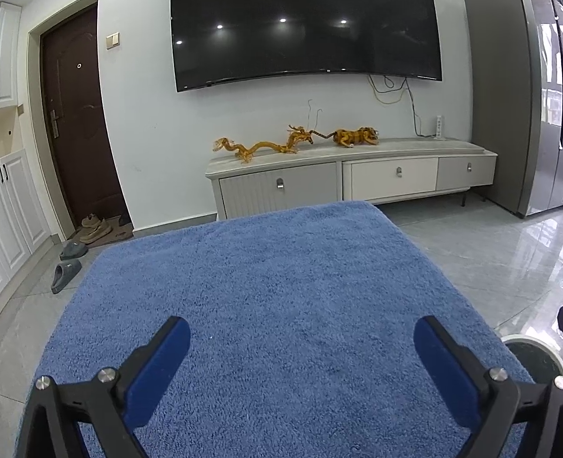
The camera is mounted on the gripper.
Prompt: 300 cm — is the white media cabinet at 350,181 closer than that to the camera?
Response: yes

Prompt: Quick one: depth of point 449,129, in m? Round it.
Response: about 1.53 m

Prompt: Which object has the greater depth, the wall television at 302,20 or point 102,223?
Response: point 102,223

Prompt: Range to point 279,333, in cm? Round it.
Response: about 27 cm

